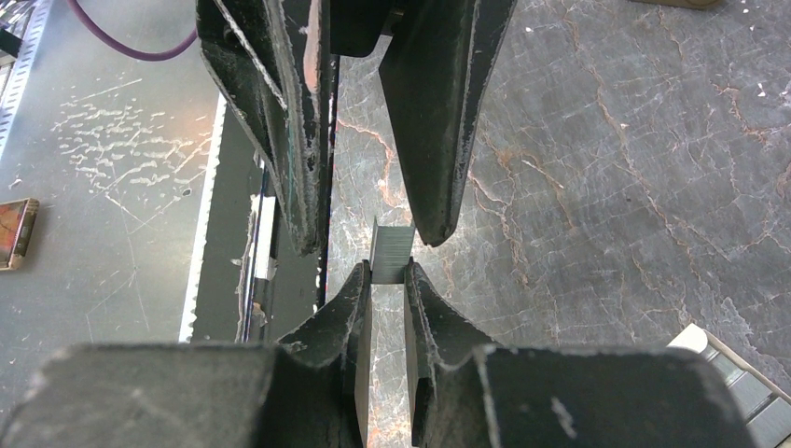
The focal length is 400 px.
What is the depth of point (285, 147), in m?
0.103
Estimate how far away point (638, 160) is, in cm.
25.2
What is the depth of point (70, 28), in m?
0.533
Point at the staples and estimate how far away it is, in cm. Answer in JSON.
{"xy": [392, 253], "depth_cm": 13.0}
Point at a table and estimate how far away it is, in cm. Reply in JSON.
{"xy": [607, 187], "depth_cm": 25.4}
